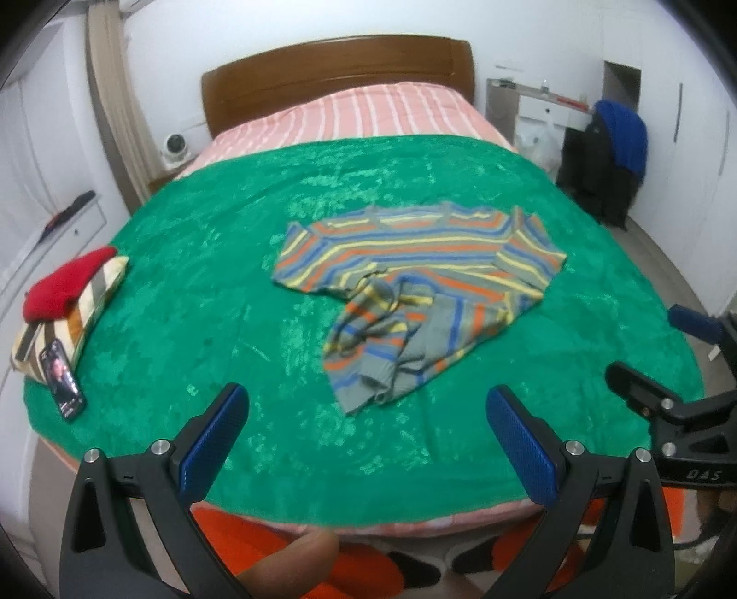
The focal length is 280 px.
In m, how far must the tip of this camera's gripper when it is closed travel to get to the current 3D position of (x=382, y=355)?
0.169

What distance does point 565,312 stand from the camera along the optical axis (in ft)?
1.133

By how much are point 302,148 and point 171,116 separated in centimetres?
156.8

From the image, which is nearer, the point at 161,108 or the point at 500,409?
the point at 500,409

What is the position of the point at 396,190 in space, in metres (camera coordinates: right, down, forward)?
(0.074, -0.266, 0.630)

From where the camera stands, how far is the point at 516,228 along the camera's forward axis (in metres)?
0.484

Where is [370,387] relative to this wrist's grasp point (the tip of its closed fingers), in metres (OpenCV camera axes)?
(0.006, 0.052, 0.160)

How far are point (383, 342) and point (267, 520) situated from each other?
9.18 inches

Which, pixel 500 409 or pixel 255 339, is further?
pixel 255 339

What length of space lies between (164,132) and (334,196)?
2.086 metres

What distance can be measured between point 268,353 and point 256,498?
0.587 ft

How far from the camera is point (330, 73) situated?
1320mm

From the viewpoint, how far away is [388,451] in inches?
9.94

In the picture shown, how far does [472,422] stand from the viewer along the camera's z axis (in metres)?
0.262

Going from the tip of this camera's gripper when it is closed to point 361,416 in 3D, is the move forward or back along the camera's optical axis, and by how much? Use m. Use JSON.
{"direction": "forward", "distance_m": 0.150}

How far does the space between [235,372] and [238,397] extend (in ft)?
0.839

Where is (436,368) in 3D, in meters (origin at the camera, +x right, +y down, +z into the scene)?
(0.079, 0.071, 0.305)

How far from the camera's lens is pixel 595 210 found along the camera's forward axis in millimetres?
1367

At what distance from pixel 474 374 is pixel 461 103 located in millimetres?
1573

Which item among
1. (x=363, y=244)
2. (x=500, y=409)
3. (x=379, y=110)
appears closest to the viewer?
(x=500, y=409)

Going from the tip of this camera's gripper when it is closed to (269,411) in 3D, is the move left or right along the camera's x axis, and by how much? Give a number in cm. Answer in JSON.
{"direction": "left", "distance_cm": 10.5}

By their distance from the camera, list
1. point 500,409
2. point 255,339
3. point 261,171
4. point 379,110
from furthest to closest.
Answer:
point 379,110 → point 261,171 → point 255,339 → point 500,409

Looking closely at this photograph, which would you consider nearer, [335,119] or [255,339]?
[255,339]

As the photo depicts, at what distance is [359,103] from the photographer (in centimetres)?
125.0

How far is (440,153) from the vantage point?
0.824 meters

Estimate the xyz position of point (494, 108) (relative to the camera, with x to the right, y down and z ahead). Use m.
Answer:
(0.866, -1.315, 1.434)

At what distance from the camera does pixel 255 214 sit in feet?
1.988
